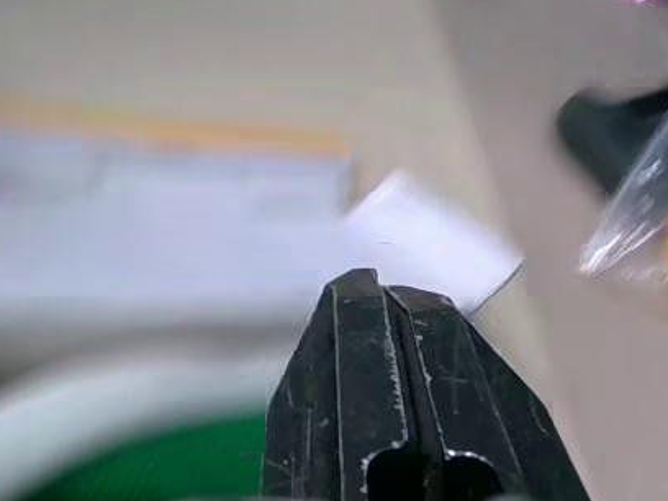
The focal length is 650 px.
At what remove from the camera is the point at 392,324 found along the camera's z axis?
77 mm

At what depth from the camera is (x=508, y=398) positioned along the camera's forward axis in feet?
0.23

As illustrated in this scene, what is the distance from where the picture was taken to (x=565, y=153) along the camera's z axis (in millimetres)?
442

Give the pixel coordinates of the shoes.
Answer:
(133, 469)

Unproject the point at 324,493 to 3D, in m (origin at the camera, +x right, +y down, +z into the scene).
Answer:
(-0.001, 0.022, 0.058)

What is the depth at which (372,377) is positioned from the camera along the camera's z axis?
6.8cm

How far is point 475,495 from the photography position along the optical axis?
0.06 metres

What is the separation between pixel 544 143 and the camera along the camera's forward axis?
17.77 inches

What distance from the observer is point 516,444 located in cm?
6.3

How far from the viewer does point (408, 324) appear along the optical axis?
78 mm
